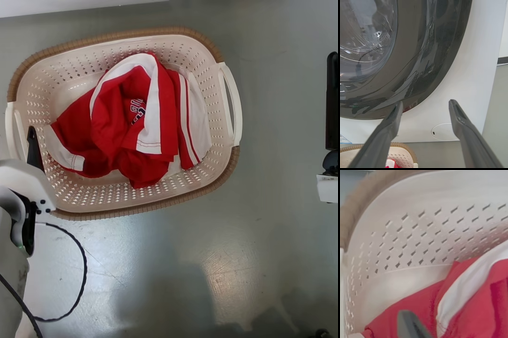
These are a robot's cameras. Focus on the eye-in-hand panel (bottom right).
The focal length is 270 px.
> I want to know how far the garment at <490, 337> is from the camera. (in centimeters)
About 19.9 cm from the camera.
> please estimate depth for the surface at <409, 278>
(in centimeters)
25.0 cm.
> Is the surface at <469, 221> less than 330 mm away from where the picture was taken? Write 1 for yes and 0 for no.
1
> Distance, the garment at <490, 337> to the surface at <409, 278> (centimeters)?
Best guess: 8.6 cm.
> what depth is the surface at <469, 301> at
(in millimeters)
Close to 214 mm.
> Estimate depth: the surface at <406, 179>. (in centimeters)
That's 16.8 cm.
